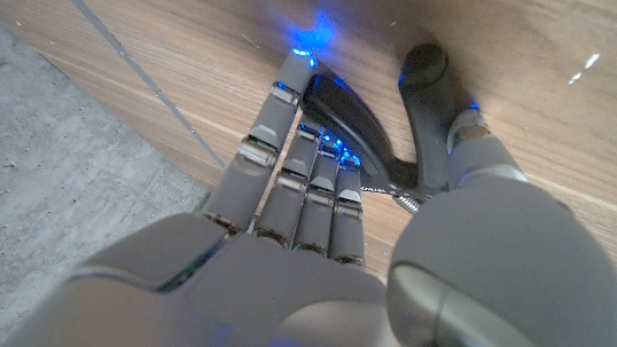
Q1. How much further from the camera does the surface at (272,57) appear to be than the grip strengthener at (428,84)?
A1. I'd say 0.060 m.

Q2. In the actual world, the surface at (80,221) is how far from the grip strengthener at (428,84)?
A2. Best guess: 0.635 m.

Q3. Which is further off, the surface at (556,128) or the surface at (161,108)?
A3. Looks like the surface at (161,108).

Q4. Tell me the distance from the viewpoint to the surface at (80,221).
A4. It's 0.514 m away.

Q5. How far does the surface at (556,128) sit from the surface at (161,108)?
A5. Best guess: 0.384 m.

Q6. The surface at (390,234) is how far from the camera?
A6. About 0.351 m.

